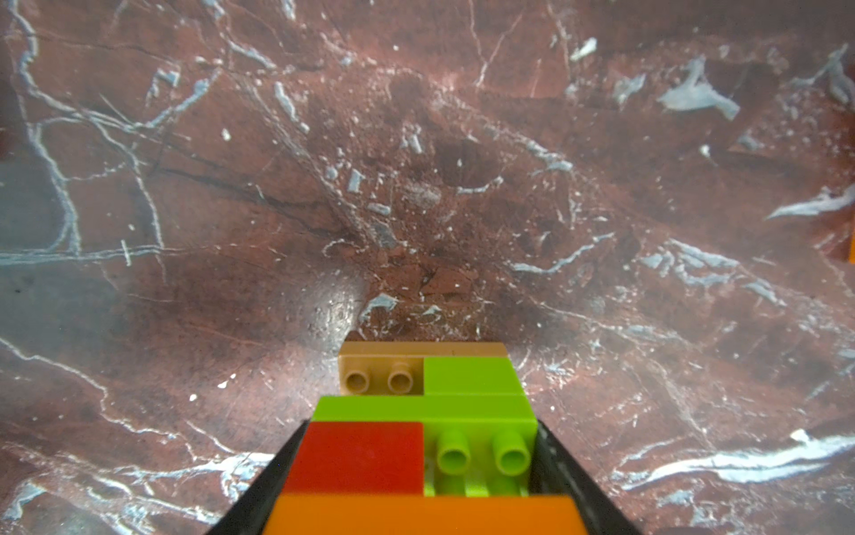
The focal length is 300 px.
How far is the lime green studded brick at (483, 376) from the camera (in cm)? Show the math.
True size ≈ 3.2 cm
Opposite edges: (424, 376), (517, 376)
Size in the image = 517 − 424 = 93 px
Depth = focal length × true size ÷ size in the image = 300 × 3.2 ÷ 93 = 10.3 cm
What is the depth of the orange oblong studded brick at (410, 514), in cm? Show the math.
True size ≈ 6.4 cm
Opposite edges: (270, 514), (579, 514)
Size in the image = 579 − 270 = 309 px
Depth = focal length × true size ÷ size in the image = 300 × 6.4 ÷ 309 = 6.2 cm
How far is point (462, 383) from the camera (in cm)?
9.8
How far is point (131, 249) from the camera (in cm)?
11.1
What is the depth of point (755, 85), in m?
0.095
